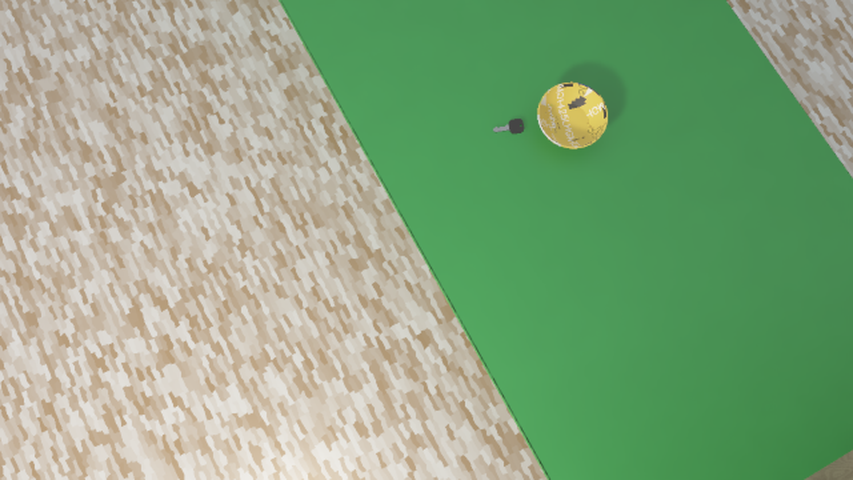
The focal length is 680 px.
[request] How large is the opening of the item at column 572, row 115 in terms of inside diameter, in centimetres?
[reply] 9
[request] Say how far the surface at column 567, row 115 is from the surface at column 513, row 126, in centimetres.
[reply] 7
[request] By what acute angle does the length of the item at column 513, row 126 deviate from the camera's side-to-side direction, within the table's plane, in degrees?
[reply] 9
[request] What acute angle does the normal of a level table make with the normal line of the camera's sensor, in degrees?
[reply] 12
